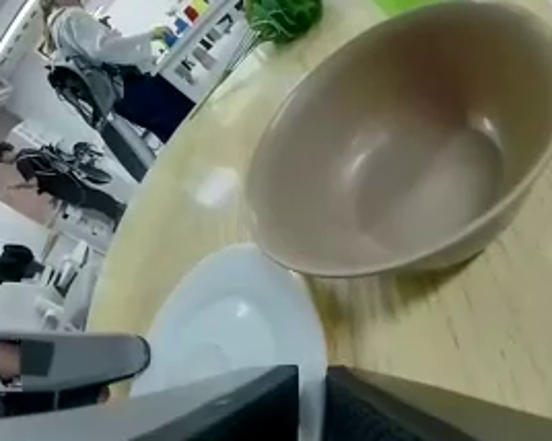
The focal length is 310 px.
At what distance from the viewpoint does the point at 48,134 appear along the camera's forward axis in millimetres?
4497

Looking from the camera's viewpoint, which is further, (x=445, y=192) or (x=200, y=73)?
(x=200, y=73)

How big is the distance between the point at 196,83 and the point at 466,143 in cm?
156.6

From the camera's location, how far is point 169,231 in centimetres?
29.2

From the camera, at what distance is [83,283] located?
1.84 m

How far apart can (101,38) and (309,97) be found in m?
1.56

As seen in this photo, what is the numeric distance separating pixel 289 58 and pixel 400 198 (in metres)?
0.25

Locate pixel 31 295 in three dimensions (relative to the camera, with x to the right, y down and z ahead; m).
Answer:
(-1.658, 0.506, 1.823)

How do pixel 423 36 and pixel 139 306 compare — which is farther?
pixel 139 306

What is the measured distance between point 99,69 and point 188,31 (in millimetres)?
480

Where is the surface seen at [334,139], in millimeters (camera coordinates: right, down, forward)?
(27, -38, 140)

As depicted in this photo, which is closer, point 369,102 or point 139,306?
point 369,102

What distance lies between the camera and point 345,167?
0.457 ft

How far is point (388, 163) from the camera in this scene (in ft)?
0.43

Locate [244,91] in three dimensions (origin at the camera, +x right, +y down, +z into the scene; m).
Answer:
(-0.039, -0.150, 0.347)

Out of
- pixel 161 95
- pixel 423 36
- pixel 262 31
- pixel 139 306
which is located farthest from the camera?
pixel 161 95

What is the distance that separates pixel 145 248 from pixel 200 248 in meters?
0.13

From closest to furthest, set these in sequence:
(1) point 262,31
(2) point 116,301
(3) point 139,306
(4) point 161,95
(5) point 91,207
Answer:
1. (3) point 139,306
2. (2) point 116,301
3. (1) point 262,31
4. (4) point 161,95
5. (5) point 91,207

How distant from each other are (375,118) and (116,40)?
1569 millimetres

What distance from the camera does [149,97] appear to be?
4.808 feet

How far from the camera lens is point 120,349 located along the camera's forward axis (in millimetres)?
166

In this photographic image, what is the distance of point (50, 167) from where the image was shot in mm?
3016

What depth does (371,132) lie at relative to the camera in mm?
137
